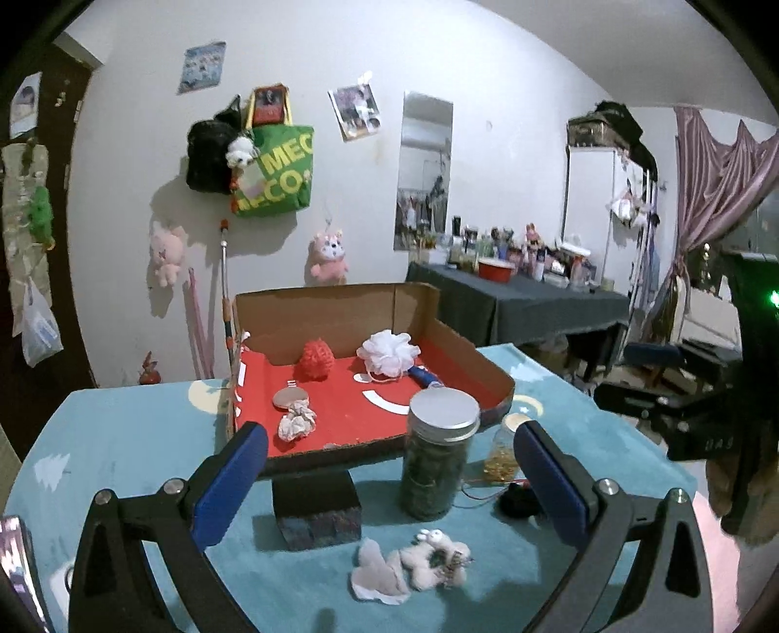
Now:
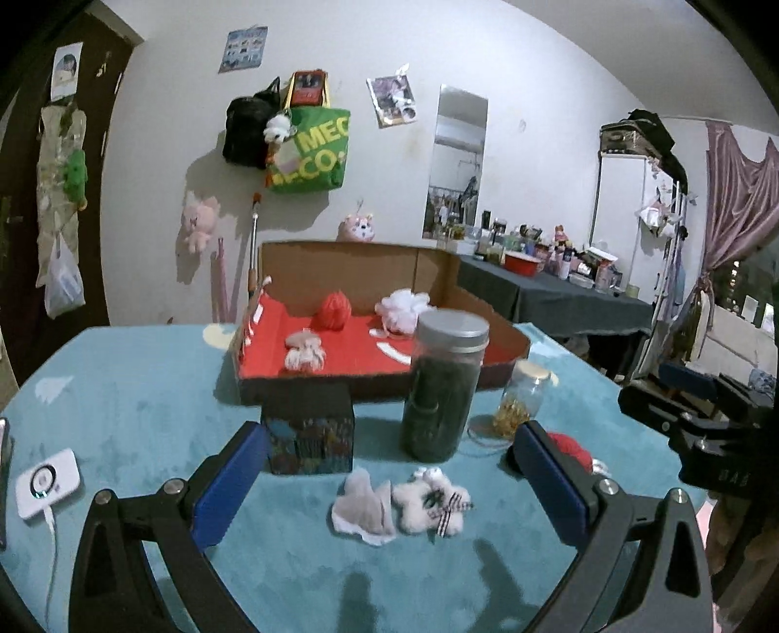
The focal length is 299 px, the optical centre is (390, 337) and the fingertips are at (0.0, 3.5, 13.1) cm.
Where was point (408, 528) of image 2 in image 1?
[419, 586]
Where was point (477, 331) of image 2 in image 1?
[467, 422]
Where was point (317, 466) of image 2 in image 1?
[329, 541]
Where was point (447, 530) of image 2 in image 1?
[452, 584]
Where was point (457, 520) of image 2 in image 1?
[460, 574]
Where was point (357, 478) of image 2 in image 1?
[369, 551]
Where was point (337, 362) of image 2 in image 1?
[328, 418]
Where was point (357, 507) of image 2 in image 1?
[373, 578]
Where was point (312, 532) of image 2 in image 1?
[337, 601]
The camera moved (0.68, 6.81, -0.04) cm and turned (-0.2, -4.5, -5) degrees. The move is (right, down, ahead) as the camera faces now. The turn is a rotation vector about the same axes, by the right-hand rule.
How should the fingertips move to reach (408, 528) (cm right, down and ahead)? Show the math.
Match in image 1: (419, 586)
Lens distortion: too large to triangulate
Estimated depth ≈ 17.3 cm
Right of the camera ≈ 1.2 cm
Down from the camera ≈ 12.9 cm
Offset = (right, down, depth) − fingertips = (1.2, 12.9, 17.3) − (0.0, 3.5, 13.1) = (1.2, 9.4, 4.2) cm
Would the fingertips close on that exact spot? no
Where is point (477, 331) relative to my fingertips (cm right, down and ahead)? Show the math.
Match in image 1: (467, 422)
Lens distortion: small
Corrected for the turn = (467, 422) rotated by (0.2, 4.5, 5) degrees = (485, 430)
Disparity in y = 430 − 331 = 99 px
Pixels from centre = 430 − 337 = 93 px
Depth = (focal length × move down − pixels from centre × move ahead) / disparity = (299 × 6.81 − 93 × (-0.04)) / 99 = (2036.19 − (-3.72)) / 99 = 2039.91 / 99 = 20.6 cm
Right of the camera = (x − centre x) × depth / focal length = (477 − 390) × 20.6 / 299 = 6.0 cm
Down from the camera = (y − centre y) × depth / focal length = (331 − 337) × 20.6 / 299 = -0.4 cm
Offset = (right, down, depth) − fingertips = (6.0, -0.4, 20.6) − (0.0, 3.5, 13.1) = (6.0, -3.9, 7.5) cm
Would the fingertips close on that exact spot? no
